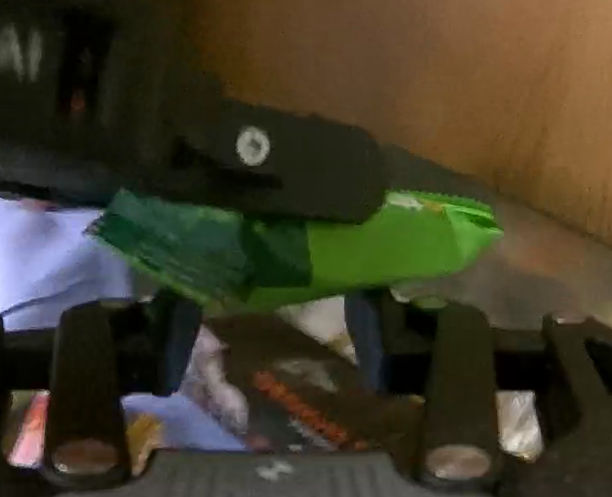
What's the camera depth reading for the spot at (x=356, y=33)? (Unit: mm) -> Depth: 327 millimetres.
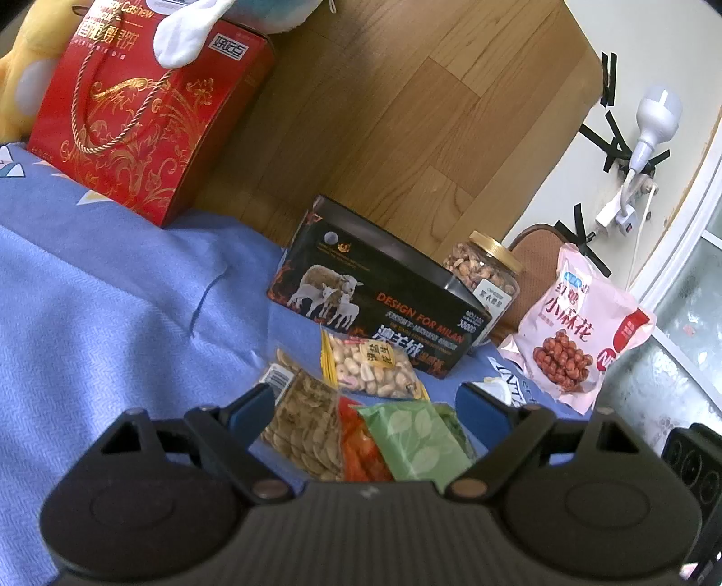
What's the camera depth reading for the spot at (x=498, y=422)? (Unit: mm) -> Depth: 104 millimetres.
